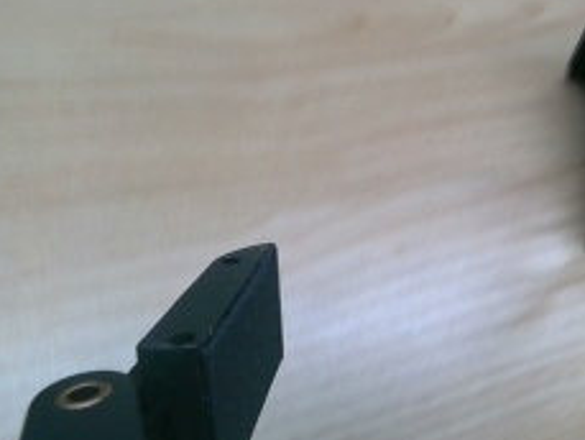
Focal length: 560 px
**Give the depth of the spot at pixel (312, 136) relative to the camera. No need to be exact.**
198mm.

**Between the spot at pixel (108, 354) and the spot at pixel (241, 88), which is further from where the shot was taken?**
The spot at pixel (241, 88).

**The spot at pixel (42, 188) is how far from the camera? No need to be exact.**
180mm.

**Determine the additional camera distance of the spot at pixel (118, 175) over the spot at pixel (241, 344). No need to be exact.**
104mm.

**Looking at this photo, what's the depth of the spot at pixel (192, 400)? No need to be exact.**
70mm.

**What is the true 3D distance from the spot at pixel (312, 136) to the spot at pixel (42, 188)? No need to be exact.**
85mm.

